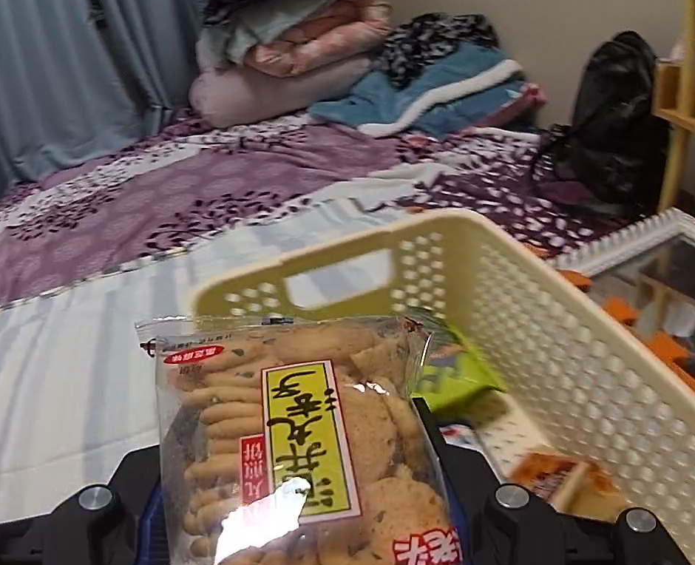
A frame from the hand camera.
The surface at 253,225 lies at roughly 31 inches from the camera.
The direct distance between the surface at 369,410 and the surface at 487,191 works out to 29 inches.
The depth of the surface at 259,30 is 44 inches.
